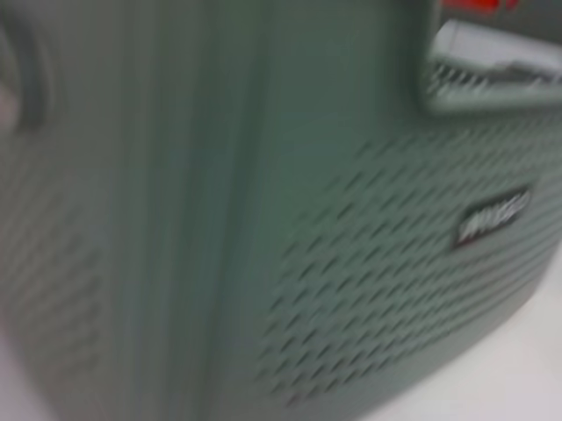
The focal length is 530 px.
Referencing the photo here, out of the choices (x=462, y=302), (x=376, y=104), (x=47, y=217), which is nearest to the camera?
(x=376, y=104)

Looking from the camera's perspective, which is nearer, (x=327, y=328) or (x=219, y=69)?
(x=219, y=69)

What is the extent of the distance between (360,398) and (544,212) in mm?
142

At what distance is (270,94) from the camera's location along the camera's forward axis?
135mm

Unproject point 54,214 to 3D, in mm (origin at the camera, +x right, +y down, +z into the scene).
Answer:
(-74, 0, 181)

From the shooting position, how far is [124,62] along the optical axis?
13.5 cm

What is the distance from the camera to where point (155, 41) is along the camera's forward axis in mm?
127

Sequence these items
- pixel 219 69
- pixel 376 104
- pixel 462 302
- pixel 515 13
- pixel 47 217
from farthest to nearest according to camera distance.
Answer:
pixel 515 13, pixel 462 302, pixel 47 217, pixel 376 104, pixel 219 69

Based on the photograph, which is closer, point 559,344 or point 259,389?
point 259,389

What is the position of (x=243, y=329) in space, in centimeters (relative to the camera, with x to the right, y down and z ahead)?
(-1.0, 3.8, 17.5)

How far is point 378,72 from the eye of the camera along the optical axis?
153 millimetres

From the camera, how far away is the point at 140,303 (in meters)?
0.164

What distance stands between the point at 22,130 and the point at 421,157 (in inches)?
5.29

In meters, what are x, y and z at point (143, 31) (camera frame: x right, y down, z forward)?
(-0.031, -0.043, 0.128)

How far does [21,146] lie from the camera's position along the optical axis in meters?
0.183

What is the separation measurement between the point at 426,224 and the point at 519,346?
0.589ft

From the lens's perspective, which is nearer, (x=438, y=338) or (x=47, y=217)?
(x=47, y=217)

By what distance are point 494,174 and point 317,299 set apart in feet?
0.315

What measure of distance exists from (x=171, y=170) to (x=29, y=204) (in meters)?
0.081

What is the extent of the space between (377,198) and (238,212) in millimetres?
57

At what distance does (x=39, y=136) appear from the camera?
0.563ft

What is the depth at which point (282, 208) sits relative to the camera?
0.520ft

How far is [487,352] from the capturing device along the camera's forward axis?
330 millimetres
